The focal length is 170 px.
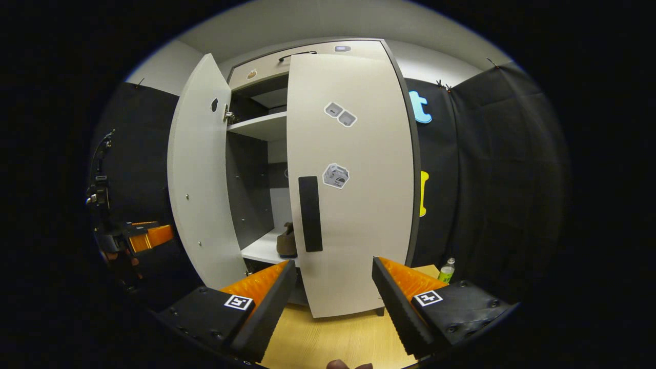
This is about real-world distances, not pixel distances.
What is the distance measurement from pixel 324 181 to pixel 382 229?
17.9 cm

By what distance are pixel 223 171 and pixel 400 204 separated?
47.2 centimetres

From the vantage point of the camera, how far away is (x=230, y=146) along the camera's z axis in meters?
0.430

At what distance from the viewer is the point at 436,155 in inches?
35.50

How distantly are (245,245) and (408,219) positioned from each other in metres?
0.511

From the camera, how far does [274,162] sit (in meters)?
0.686

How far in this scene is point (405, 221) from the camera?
0.340 metres

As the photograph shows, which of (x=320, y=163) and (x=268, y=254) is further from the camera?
(x=268, y=254)

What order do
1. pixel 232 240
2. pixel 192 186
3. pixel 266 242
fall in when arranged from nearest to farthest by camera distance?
1. pixel 192 186
2. pixel 232 240
3. pixel 266 242

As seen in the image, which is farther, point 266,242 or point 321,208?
point 266,242

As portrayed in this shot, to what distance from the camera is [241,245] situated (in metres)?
0.462

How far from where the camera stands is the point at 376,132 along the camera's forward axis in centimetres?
32.4

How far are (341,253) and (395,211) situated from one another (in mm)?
168

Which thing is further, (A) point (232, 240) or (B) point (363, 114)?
(A) point (232, 240)

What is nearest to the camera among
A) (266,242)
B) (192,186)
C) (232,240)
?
(192,186)

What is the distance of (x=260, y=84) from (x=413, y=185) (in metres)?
0.542

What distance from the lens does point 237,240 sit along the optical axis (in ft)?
1.458

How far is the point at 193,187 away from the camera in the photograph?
285mm

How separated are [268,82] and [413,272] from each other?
0.585 m

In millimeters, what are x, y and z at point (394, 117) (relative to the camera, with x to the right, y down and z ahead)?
(146, -182, 315)

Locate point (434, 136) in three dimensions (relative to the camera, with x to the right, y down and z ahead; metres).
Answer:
(0.714, -0.403, 0.891)

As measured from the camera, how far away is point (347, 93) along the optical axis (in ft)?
1.046

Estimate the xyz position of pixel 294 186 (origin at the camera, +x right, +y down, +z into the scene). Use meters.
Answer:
(-0.073, -0.004, 0.346)
